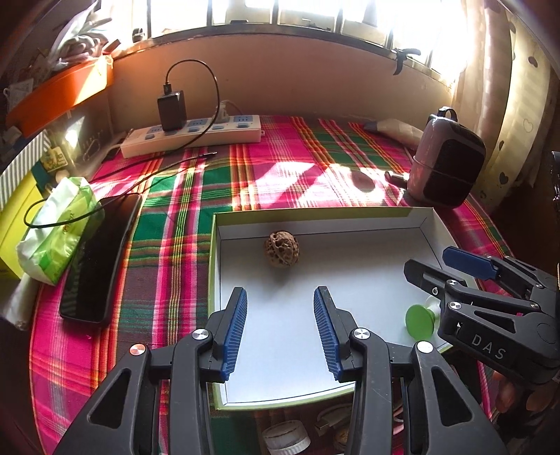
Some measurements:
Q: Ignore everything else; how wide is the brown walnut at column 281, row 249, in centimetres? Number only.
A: 2.8
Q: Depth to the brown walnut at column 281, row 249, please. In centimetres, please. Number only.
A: 16.9
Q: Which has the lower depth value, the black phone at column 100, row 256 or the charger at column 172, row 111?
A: black phone
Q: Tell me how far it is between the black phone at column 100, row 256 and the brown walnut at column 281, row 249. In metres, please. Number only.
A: 0.183
